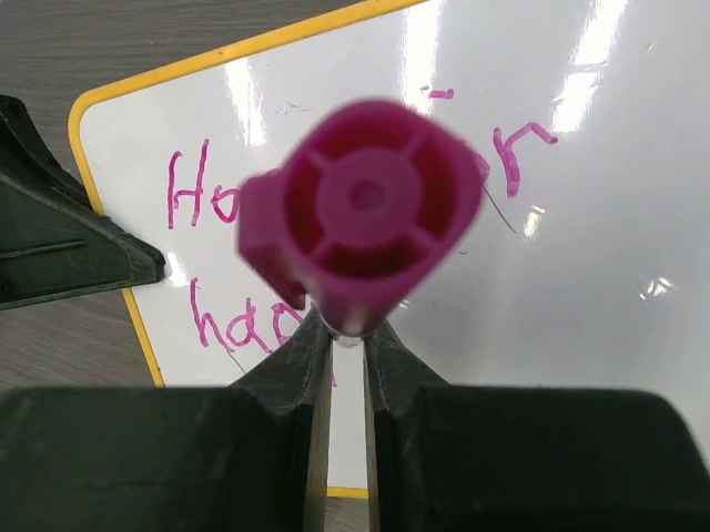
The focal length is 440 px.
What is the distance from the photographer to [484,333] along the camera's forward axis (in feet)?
0.55

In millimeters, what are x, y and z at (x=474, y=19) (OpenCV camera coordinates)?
(38, -79, 138)

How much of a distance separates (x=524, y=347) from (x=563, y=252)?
0.04m

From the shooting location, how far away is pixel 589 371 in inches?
6.35

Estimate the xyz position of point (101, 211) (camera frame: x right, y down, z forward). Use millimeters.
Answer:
(-121, -26, 205)

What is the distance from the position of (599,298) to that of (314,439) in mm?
125

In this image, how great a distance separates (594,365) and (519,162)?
3.16 inches

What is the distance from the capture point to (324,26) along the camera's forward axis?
15.0 centimetres

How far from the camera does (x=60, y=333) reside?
1.133 ft

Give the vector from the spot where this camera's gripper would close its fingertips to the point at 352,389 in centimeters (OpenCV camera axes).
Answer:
(0.1, 3.9, 4.9)

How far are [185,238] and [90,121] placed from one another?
0.214ft

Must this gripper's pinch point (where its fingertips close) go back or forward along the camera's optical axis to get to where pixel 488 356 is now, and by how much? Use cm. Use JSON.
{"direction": "forward", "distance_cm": 2.1}

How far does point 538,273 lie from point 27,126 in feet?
0.83

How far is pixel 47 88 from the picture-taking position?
441 millimetres

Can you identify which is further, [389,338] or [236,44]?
[236,44]

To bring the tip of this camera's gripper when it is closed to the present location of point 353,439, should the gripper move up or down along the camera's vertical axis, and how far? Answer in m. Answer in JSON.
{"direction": "down", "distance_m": 0.066}

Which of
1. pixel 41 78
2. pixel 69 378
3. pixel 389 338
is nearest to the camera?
pixel 389 338

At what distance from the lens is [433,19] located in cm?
14.1

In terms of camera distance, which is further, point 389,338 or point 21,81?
point 21,81

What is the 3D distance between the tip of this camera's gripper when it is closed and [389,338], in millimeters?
39

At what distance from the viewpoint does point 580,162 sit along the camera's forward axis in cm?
14.2

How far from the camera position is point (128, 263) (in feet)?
0.66

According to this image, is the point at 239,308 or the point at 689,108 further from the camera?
the point at 239,308

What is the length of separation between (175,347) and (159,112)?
11.3 cm

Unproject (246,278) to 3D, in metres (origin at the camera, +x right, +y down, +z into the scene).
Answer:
(-0.049, 0.006, 0.195)

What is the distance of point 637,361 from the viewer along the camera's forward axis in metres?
0.16

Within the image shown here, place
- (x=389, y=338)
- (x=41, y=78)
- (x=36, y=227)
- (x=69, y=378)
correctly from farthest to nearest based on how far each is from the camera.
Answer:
(x=41, y=78), (x=69, y=378), (x=36, y=227), (x=389, y=338)
